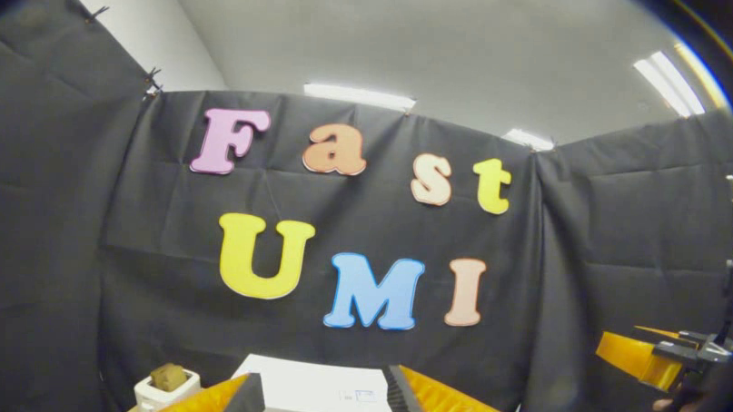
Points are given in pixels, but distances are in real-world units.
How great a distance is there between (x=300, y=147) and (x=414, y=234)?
0.612 metres

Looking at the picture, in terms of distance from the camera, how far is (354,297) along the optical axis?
101.8 cm

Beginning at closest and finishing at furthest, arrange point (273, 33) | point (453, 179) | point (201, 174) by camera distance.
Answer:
point (201, 174), point (453, 179), point (273, 33)

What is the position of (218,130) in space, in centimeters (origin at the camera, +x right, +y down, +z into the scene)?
(-61.8, -39.4, 110.0)

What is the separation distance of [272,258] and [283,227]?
5.40 inches

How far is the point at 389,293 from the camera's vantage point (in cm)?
105.1

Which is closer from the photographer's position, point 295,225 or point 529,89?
point 295,225

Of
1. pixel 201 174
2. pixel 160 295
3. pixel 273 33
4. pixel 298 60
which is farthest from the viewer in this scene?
pixel 298 60

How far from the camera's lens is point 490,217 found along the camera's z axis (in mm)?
1246

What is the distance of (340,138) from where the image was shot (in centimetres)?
120.1

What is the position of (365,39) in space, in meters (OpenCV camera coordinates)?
(0.061, -1.782, 2.302)

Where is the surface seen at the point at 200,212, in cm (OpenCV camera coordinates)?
(-62.5, 1.4, 97.0)

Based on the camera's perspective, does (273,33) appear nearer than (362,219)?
No

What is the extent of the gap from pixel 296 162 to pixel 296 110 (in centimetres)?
31.0

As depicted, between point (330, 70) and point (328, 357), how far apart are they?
9.854ft

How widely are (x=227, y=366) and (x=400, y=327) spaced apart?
0.686 meters

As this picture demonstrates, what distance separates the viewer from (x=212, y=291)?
0.894m

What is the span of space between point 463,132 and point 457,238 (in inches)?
23.98

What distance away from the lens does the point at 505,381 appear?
980 millimetres

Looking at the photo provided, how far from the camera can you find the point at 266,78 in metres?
3.017

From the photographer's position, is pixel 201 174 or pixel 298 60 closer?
pixel 201 174

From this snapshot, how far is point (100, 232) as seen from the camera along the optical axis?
762mm

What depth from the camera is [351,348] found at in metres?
0.965
